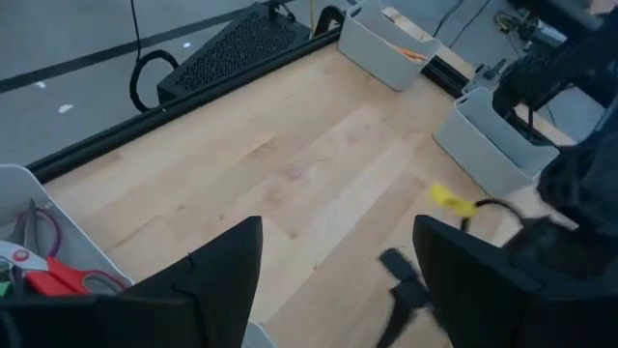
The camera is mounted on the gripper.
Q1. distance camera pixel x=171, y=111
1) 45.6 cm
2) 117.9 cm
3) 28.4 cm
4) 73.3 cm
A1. 1

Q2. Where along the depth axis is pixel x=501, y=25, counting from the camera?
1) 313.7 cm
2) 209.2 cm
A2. 1

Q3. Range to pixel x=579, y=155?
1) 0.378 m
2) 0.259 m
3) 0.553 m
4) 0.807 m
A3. 2

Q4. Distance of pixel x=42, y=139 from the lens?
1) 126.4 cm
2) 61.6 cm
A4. 1

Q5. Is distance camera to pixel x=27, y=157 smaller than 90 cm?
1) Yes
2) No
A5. 2

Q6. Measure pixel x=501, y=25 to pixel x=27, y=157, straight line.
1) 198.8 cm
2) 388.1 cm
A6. 2

